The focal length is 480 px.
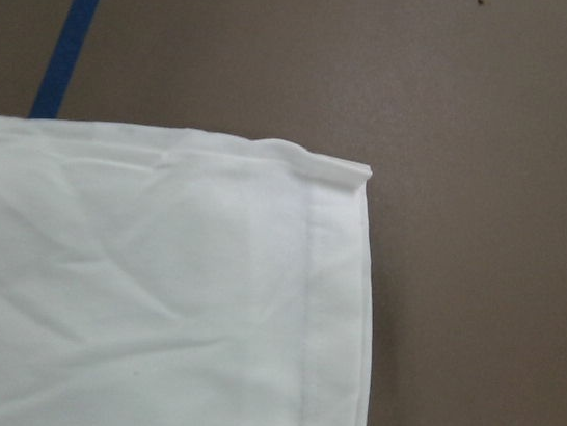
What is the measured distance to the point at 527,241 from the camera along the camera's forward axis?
0.219 metres

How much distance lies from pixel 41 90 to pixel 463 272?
194 mm

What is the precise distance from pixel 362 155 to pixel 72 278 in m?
0.129

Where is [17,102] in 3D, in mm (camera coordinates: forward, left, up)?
(196, 107, 44)

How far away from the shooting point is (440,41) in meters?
0.240

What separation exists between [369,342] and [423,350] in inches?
1.04

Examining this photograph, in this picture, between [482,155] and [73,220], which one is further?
[482,155]

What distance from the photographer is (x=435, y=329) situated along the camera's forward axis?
0.201 meters

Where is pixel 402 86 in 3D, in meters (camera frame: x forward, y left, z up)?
(0.229, -0.057, 0.061)

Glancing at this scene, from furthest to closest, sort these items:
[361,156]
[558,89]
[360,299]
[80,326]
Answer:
[558,89]
[361,156]
[360,299]
[80,326]

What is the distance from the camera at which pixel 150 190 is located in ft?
0.609

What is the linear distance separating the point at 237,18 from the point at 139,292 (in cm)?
13.1

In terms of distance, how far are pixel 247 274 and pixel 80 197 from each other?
0.225 feet

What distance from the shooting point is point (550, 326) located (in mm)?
211

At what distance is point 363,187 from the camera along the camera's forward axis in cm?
21.0

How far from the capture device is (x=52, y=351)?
0.170m

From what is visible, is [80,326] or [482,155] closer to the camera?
[80,326]

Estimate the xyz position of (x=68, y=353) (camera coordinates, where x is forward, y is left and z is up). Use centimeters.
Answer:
(17.1, 7.5, -4.9)

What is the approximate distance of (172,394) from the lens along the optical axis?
0.569ft

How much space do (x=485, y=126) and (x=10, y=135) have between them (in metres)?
0.207

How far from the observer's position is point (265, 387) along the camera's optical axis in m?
0.179

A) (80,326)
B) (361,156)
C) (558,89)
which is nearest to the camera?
(80,326)
